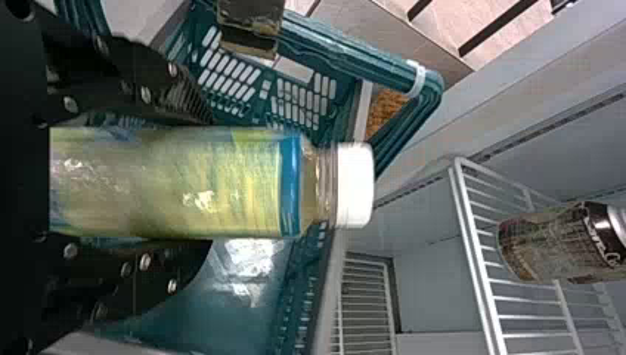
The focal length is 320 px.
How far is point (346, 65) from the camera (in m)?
0.160
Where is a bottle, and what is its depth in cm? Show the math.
Pixel: (210, 182)
Endpoints: (211, 127), (211, 237)
Size in pixels = 237 - 127 = 110 px
Real size ≈ 5.2 cm
Distance = focal length · real size / size in pixels = 320 · 5.2 / 110 = 15.1 cm
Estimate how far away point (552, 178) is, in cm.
44.9
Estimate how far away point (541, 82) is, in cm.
27.9
